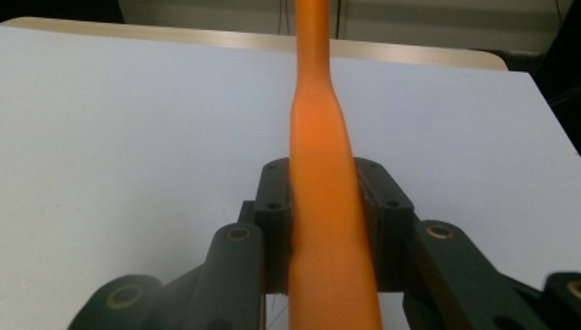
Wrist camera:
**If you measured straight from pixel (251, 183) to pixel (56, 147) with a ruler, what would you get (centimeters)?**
Roughly 16.6 centimeters.

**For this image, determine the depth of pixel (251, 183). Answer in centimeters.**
Roughly 21.0 centimeters.

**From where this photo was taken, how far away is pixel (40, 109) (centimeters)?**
Roughly 28.9 centimeters.

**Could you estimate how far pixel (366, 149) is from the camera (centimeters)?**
Roughly 23.2 centimeters.

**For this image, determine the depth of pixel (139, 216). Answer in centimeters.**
Roughly 19.3 centimeters.

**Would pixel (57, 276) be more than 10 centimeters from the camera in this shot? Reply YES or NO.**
YES.

